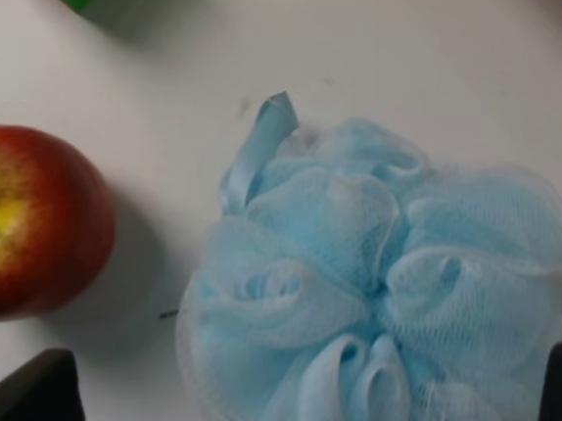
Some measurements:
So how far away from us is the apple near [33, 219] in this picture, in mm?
That's 212 mm.

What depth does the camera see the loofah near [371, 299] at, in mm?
I'd estimate 175 mm.

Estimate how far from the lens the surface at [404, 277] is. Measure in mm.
Around 174 mm.

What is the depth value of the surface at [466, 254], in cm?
17.5 cm or so.

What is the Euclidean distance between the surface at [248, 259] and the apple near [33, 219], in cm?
It comes to 8.0 cm.

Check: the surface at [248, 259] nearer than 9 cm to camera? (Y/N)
N

